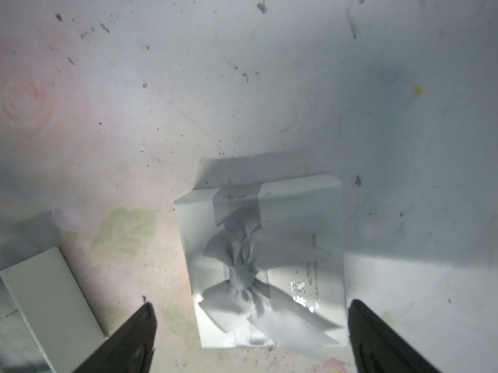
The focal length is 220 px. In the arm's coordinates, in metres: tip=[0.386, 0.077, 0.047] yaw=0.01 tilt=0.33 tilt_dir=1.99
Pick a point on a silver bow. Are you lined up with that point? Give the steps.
Silver bow: at (253, 249)
Going straight down, the gripper lands at: (250, 299)
Error right in the image: about 0.001 m
Error up in the image: about 0.022 m
Image right, in the arm's axes = (cos(yaw), sin(yaw)) = (cos(0.01), sin(0.01)) = (1.000, 0.010)
Image up, in the arm's axes = (-sin(yaw), cos(yaw)) = (-0.010, 1.000)
Move = error right * image right + error up * image up = 0.001 * (1.000, 0.010) + 0.022 * (-0.010, 1.000) = (0.001, 0.022) m
Goal = tip + move = (0.386, 0.077) + (0.001, 0.022) = (0.387, 0.099) m
Distance to move = sqrt(0.001^2 + 0.022^2) = 0.022 m
Lined up (within 0.02 m)? 0.022 >= 0.02, so no
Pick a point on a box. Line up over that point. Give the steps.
Box: at (17, 322)
Going straight down, the gripper lands at: (250, 299)
Error right in the image: about -0.151 m
Error up in the image: about -0.037 m
Image right, in the arm's axes = (cos(yaw), sin(yaw)) = (cos(0.01), sin(0.01)) = (1.000, 0.010)
Image up, in the arm's axes = (-sin(yaw), cos(yaw)) = (-0.010, 1.000)
Move = error right * image right + error up * image up = -0.151 * (1.000, 0.010) + (-0.037) * (-0.010, 1.000) = (-0.151, -0.039) m
Goal = tip + move = (0.386, 0.077) + (-0.151, -0.039) = (0.235, 0.038) m
Distance to move = sqrt((-0.151)^2 + (-0.039)^2) = 0.156 m
Lined up before moving (within 0.02 m)? 0.156 >= 0.02, so no
